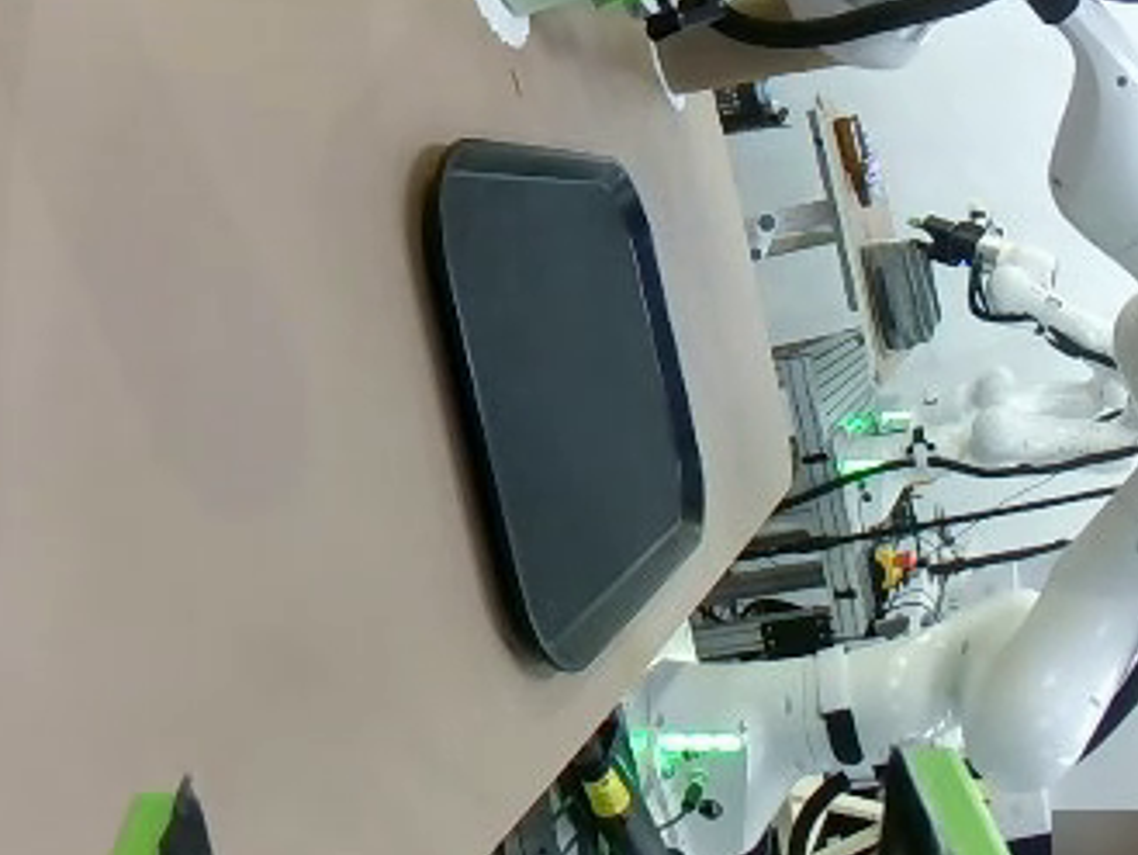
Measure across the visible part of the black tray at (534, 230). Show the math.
Actual span ≈ 26.7 cm
Opposite edges: (516, 148), (623, 624)
Span in pixels = √((623 - 516)² + (624 - 148)²) = 488 px
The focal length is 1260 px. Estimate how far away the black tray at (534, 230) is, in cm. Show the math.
Depth = focal length · actual span / span in pixels = 1260 · 26.7 / 488 = 68.9 cm
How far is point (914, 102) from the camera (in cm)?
288.9
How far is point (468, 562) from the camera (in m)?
0.549
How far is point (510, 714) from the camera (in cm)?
55.2
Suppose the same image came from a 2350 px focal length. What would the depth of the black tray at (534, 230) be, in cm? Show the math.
Depth = focal length · actual span / span in pixels = 2350 · 26.7 / 488 = 128.6 cm
